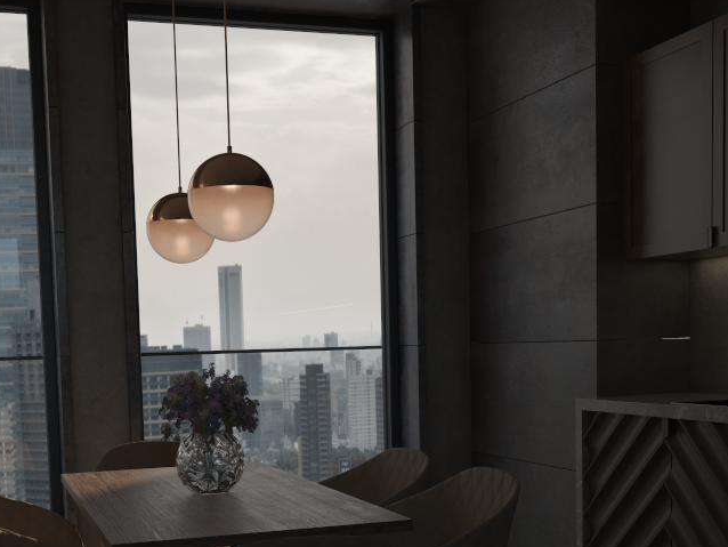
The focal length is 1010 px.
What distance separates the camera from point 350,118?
19.0 feet

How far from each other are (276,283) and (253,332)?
0.30 meters

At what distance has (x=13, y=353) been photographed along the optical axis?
503 centimetres

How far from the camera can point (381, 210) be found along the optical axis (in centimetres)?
583

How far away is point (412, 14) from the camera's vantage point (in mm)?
5651

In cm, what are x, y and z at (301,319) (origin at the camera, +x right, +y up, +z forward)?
(-34, -25, 561)

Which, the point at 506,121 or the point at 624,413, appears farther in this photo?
the point at 506,121

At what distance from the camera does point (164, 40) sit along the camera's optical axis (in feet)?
17.9

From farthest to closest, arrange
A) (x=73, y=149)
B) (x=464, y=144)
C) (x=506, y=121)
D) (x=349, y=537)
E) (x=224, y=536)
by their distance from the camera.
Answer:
1. (x=464, y=144)
2. (x=506, y=121)
3. (x=73, y=149)
4. (x=224, y=536)
5. (x=349, y=537)

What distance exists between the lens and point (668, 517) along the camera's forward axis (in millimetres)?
3950

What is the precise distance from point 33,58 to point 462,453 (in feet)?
10.1

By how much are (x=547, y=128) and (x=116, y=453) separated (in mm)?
2529

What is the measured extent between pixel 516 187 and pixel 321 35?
1.42 meters

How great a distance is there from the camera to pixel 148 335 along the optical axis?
17.4 ft

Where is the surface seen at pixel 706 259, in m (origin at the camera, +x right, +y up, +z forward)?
(1.51, 0.05, 4.67)

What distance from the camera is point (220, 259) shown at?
17.9 ft

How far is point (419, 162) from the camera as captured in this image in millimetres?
5607

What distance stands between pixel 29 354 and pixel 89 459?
0.65 m

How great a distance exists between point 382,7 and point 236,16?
0.78 metres

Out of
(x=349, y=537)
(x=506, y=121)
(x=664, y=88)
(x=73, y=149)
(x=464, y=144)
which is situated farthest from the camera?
(x=464, y=144)

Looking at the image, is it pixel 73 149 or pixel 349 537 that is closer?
pixel 349 537

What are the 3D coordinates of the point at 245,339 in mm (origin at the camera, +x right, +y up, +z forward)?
(-644, -358, 5486)

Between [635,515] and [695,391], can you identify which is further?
[695,391]
